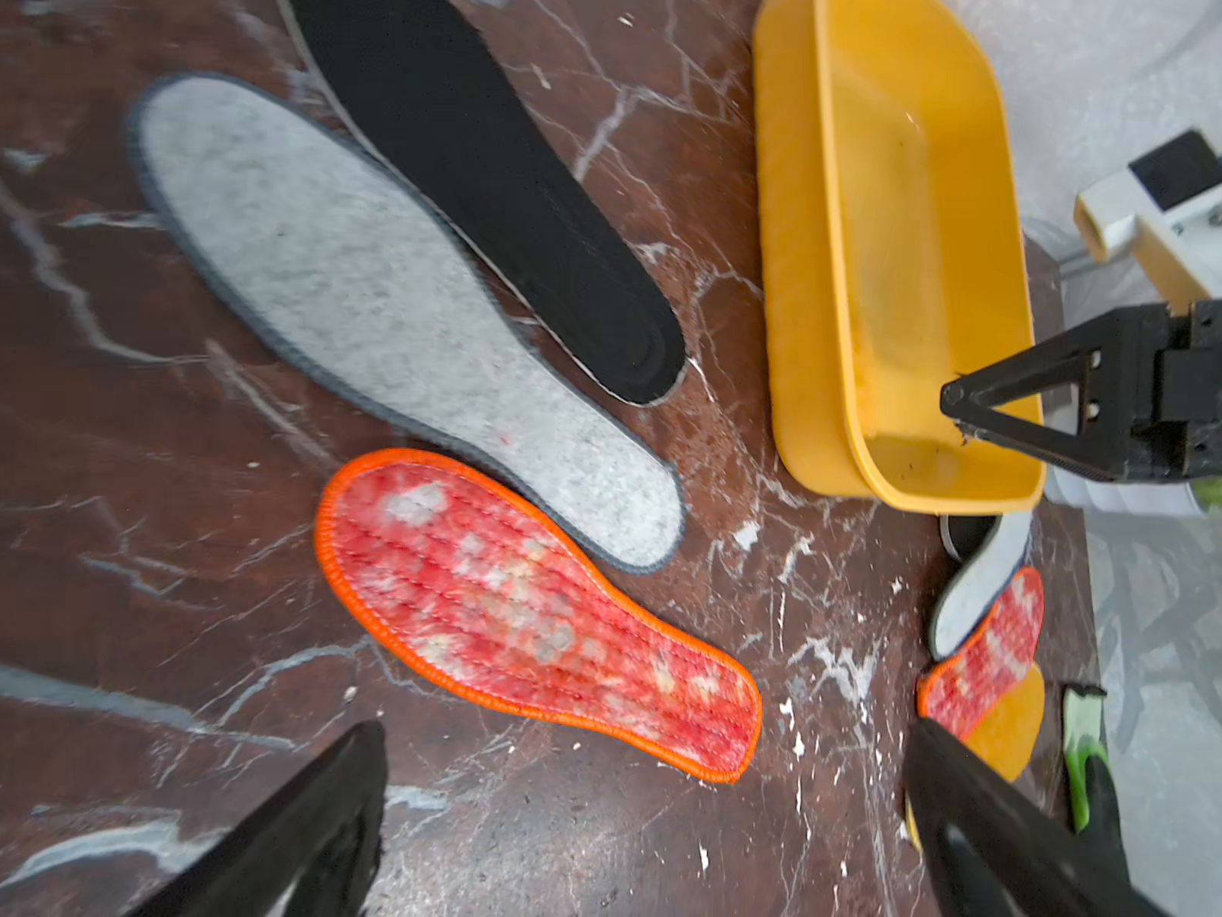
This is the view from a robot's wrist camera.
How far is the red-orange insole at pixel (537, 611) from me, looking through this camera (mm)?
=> About 223 millimetres from the camera.
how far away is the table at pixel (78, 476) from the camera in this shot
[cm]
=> Roughly 15.5 centimetres from the viewpoint.
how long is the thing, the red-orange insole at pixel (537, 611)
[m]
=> Around 0.229 metres long.
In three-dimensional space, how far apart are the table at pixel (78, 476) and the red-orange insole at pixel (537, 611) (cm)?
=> About 15.3 centimetres.
